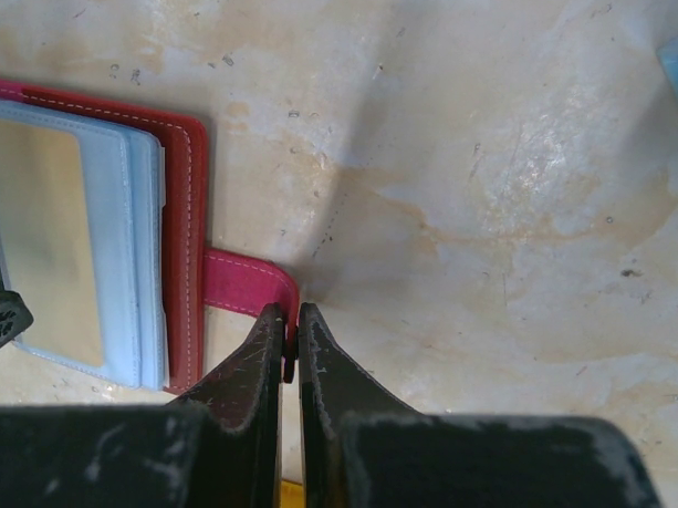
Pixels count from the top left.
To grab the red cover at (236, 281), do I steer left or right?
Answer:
left
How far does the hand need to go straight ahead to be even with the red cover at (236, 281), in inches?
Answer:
0.4
